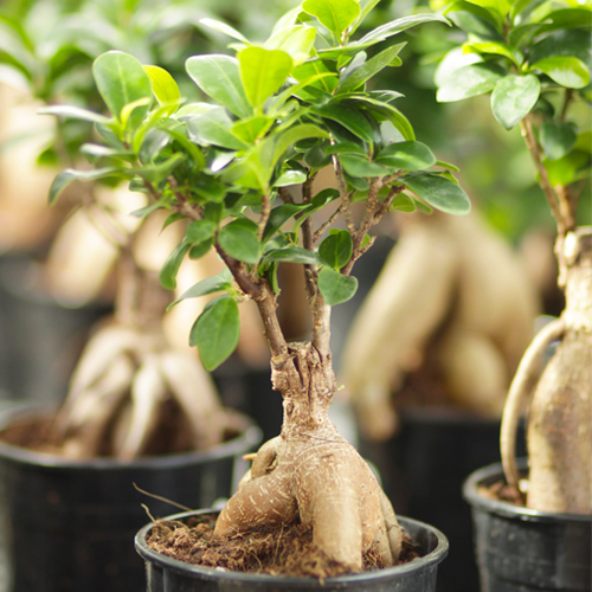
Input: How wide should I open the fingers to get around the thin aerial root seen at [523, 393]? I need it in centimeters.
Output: approximately 0.9 cm
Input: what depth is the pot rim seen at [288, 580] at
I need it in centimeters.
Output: approximately 34.3 cm
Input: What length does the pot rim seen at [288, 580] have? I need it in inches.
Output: approximately 4.2 in
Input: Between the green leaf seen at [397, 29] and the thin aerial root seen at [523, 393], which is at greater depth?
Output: the thin aerial root
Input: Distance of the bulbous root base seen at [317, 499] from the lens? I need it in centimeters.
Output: approximately 37.1 cm
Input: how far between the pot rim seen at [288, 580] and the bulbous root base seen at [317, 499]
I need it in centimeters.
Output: approximately 3.7 cm
